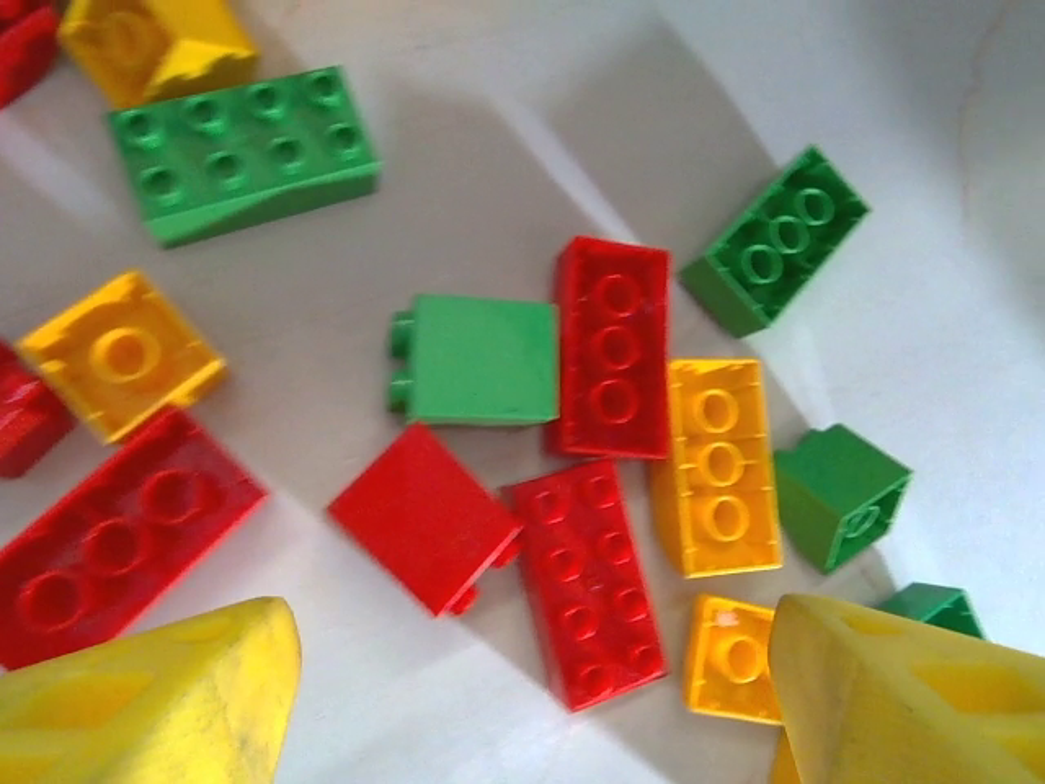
To bring the yellow brick at pixel (x=118, y=355) horizontally closer to the small green brick at pixel (x=480, y=358), is moving it rightward in the image the wrong way? no
Is the pixel column number of the yellow brick at pixel (x=118, y=355) higher than that of the image's centre column? no
